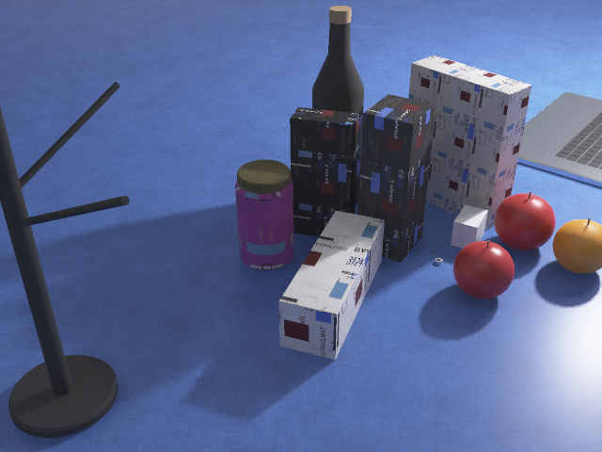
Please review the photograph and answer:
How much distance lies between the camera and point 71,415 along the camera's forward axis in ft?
2.329

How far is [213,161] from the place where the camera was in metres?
1.217

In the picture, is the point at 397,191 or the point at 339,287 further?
the point at 397,191

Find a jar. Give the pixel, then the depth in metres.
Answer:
(265, 214), 0.888 metres

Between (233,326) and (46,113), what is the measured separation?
0.785 metres

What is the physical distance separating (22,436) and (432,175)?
676 mm

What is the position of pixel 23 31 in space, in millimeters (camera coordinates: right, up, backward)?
(-753, 526, -1864)

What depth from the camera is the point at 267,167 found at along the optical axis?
90.6 cm

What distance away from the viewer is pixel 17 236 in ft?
2.043

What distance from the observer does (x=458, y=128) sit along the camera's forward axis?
99.5 cm

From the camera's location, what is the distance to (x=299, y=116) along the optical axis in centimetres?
92.8

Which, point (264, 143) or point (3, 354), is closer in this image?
point (3, 354)

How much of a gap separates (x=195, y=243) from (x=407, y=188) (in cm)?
32.0

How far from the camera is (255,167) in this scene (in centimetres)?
90.6

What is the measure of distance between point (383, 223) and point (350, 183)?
76 mm

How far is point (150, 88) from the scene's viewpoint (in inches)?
59.38

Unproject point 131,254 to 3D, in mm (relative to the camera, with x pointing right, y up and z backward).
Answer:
(-241, -41, -977)

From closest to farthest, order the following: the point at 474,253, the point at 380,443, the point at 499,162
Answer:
the point at 380,443, the point at 474,253, the point at 499,162
